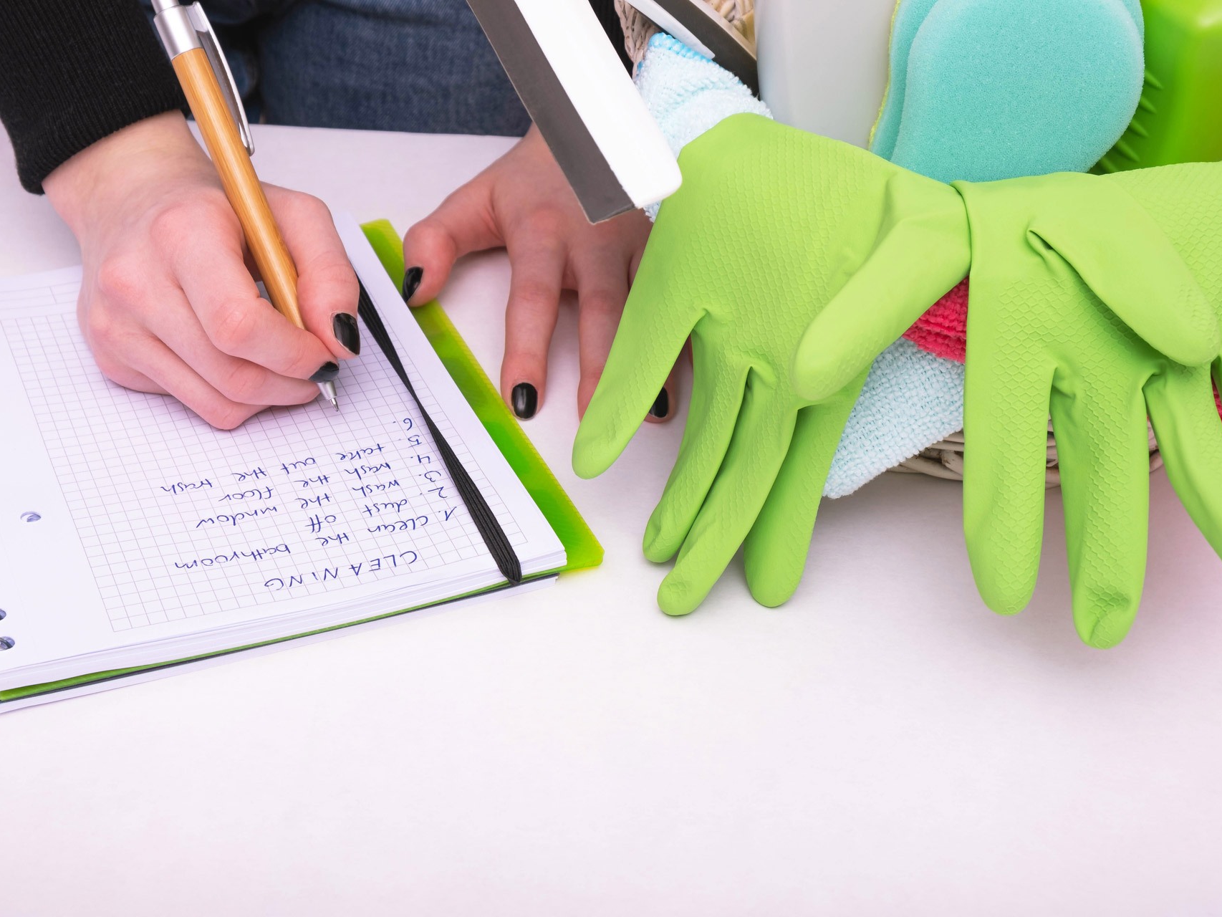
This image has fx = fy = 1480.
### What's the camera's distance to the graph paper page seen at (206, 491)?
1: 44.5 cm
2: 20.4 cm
1: 44.5 cm

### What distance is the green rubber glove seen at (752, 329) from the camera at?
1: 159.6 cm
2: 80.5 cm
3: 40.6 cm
3: 40.6 cm

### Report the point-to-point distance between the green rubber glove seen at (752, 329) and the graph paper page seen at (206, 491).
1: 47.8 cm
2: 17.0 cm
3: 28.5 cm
2: 17.0 cm

